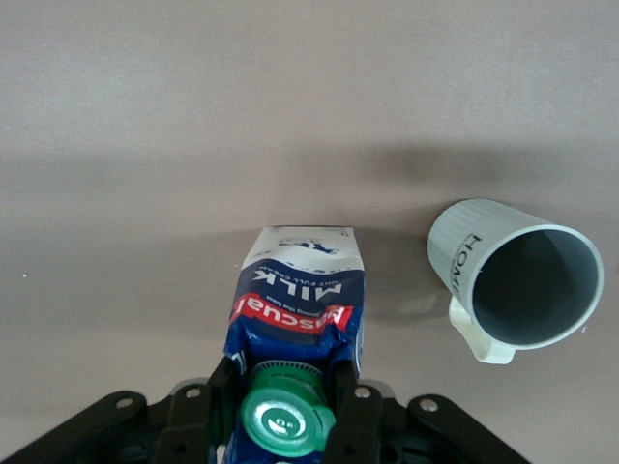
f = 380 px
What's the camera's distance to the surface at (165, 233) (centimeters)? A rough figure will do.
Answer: Roughly 32 centimeters from the viewpoint.
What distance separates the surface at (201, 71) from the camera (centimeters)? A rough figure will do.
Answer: The depth is 28 centimeters.
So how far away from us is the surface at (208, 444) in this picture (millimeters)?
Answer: Roughly 87 millimeters.
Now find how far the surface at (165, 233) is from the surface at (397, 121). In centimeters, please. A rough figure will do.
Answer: It's about 21 centimeters.
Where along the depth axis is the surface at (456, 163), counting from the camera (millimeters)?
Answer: The depth is 298 millimeters.
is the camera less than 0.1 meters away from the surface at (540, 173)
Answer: No
